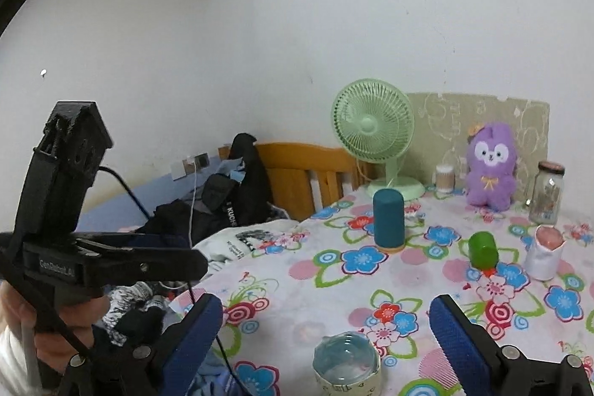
### Which side edge of the image, right or left, would the purple plush toy reach first if pushed sideways along the shortest route out?
right

### If the wrist turned the camera away from the white wrapped cup at <545, 252>, would it be turning right or left?
left

### After mirroring the image left-to-right, would the teal cylinder at <389, 221> sit to the right or left of the purple plush toy?
right

### If the only one of the mint green fan and the white wrapped cup at <545, 252> left unmoved is the one nearest the lens, is the white wrapped cup at <545, 252> left unmoved?
yes

### Suppose the mint green fan leans over sideways onto the small green cup at <483, 250>. Which side of the mint green fan should be propped, left or right, camera's view?
right

### Would moving the gripper rightward in the image take it from the white wrapped cup at <545, 252> toward the teal cylinder at <389, 221>?
no

